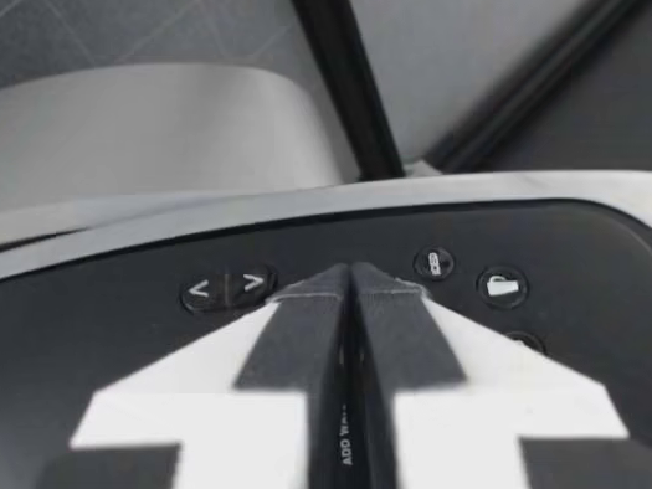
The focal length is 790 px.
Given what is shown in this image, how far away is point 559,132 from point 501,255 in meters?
0.380

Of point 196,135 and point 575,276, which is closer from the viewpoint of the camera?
point 575,276

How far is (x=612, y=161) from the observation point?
504 mm

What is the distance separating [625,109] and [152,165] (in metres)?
0.397

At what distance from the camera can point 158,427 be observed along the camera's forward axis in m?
0.064

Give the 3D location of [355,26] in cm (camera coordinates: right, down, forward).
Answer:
(1.4, -10.1, 36.7)

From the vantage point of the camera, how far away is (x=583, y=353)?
0.159 metres

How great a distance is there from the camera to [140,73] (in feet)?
0.769

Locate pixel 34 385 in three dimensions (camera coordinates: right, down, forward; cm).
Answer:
(-6.3, 3.1, 17.4)

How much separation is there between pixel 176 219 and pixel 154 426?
0.130 metres

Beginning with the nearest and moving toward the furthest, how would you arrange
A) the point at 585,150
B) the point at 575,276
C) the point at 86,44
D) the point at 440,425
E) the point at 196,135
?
the point at 440,425
the point at 575,276
the point at 196,135
the point at 86,44
the point at 585,150

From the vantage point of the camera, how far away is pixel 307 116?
0.779ft

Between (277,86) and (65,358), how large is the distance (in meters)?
0.105

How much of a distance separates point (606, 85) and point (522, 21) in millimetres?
81

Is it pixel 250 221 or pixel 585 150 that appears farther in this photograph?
pixel 585 150

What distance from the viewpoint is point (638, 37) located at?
0.539 metres

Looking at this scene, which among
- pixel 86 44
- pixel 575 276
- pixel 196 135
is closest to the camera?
pixel 575 276

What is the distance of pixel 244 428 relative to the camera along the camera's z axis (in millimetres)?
63

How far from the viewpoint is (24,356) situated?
0.179 m

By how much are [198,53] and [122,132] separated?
12.9 cm

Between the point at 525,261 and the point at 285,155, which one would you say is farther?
the point at 285,155

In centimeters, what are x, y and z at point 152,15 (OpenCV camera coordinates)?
(-6.8, -9.0, 31.4)

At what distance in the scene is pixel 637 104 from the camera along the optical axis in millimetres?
517
